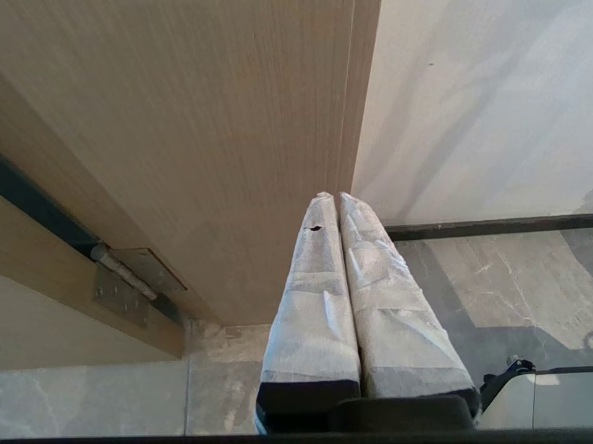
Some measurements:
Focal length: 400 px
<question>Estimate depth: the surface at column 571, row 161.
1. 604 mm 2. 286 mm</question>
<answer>1.</answer>
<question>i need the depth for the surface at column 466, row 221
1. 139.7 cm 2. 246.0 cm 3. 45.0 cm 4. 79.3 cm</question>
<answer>4.</answer>
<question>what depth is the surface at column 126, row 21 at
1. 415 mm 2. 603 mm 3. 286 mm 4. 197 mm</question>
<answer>4.</answer>
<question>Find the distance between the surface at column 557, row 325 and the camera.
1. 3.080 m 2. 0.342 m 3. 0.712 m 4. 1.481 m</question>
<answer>3.</answer>
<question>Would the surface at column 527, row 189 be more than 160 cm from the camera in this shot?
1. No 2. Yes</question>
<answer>1.</answer>
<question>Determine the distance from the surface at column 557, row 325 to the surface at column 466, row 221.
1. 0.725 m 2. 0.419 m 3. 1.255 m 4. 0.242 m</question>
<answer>4.</answer>
